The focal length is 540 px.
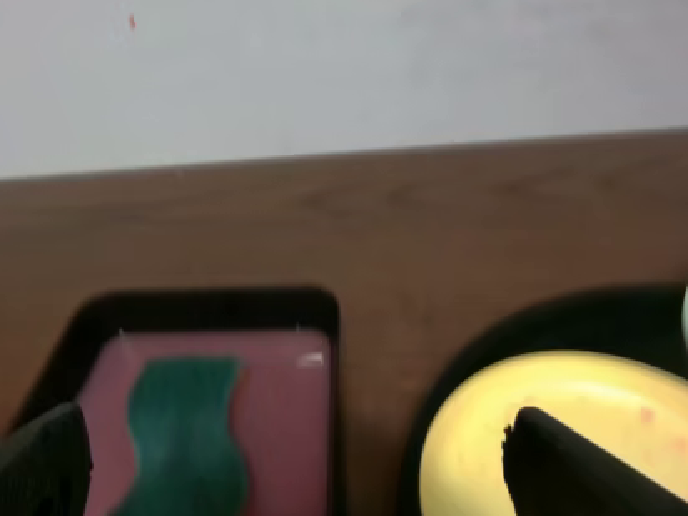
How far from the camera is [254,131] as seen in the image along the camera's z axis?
1.958ft

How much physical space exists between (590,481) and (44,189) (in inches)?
25.89

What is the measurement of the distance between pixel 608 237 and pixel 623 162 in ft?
0.456

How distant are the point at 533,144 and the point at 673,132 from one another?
0.491ft

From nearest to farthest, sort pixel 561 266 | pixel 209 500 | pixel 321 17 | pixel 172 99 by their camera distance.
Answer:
pixel 209 500, pixel 561 266, pixel 321 17, pixel 172 99

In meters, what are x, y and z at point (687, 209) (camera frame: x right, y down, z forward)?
(0.299, -0.043, 0.498)

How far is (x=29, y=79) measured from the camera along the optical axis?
0.548 metres

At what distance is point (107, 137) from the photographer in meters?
0.594

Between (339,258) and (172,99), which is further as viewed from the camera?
(172,99)

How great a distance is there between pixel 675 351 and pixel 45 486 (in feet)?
1.268

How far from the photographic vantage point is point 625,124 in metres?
0.613

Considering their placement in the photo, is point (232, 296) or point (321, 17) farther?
point (321, 17)

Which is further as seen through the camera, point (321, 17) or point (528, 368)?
point (321, 17)

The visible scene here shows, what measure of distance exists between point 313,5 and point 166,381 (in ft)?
1.255

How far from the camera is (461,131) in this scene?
60.8 centimetres

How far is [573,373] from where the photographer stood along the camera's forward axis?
0.340 meters

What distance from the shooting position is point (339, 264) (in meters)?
0.462

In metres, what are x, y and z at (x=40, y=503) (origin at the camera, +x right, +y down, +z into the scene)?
(-0.045, 0.036, 0.076)

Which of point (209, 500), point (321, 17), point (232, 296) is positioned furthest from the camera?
point (321, 17)

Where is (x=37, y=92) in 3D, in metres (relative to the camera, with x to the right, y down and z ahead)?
(-0.335, -0.180, 0.558)

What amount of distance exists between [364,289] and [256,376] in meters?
0.116

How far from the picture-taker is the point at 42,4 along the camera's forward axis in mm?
504

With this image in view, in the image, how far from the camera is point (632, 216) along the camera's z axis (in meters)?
0.494
